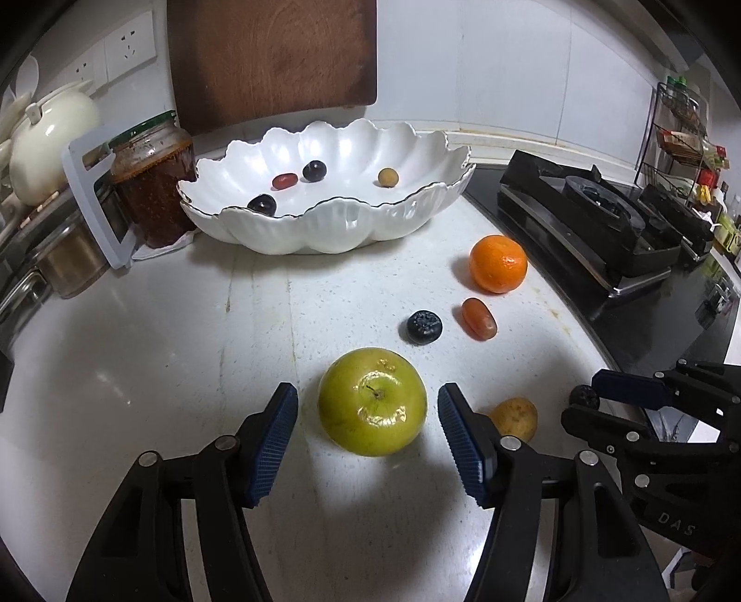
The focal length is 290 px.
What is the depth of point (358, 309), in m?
0.193
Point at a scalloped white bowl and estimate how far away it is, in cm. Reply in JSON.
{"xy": [324, 232], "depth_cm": 17.0}
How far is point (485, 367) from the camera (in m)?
0.159
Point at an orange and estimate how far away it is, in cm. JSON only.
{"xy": [498, 264], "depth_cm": 18.0}
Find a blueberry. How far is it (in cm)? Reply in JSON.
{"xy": [424, 328], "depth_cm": 16.5}
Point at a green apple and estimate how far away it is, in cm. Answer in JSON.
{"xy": [373, 408], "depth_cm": 10.3}
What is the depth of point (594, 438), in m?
0.099
